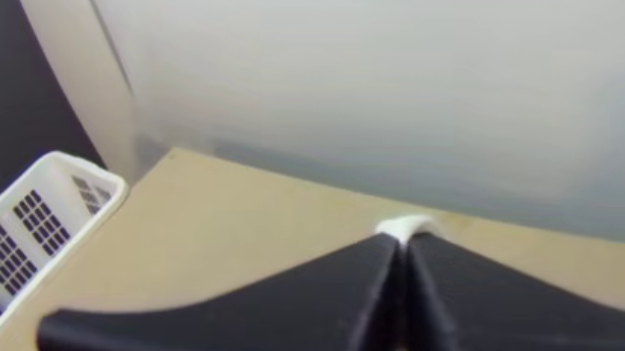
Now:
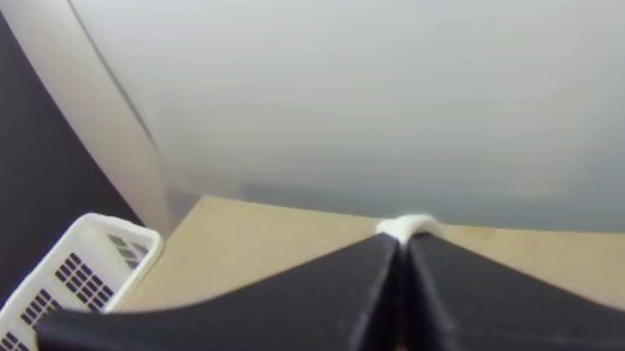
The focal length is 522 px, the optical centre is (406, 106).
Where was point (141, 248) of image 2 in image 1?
[104, 193]
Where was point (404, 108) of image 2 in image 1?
[395, 80]
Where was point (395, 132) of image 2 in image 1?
[381, 104]
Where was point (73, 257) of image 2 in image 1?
[33, 195]
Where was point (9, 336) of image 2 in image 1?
out of view
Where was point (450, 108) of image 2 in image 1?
[443, 86]
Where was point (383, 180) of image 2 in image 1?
[361, 152]
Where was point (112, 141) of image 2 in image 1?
[86, 77]
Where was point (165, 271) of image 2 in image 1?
[127, 221]
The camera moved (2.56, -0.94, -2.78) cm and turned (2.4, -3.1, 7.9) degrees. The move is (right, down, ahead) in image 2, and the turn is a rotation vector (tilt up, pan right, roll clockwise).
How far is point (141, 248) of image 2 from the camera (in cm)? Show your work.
Match in image 1: (104, 193)
Lens distortion: too large to triangulate
Depth by eye ≈ 96.7 cm
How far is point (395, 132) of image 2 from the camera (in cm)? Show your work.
Match in image 1: (381, 104)
Lens distortion: small
Without the rotation = (381, 104) rotated by (-2.4, 3.1, -7.9) degrees = (411, 127)
Disparity in x = 411 − 395 = 16 px
Pixels from centre = 411 − 406 = 5 px
Depth = (focal length × move right − pixels from centre × move ahead) ÷ disparity = (522 × 2.56 − 5 × (-2.78)) ÷ 16 = (1336.32 − (-13.9)) ÷ 16 = 1350.22 ÷ 16 = 84.4 cm
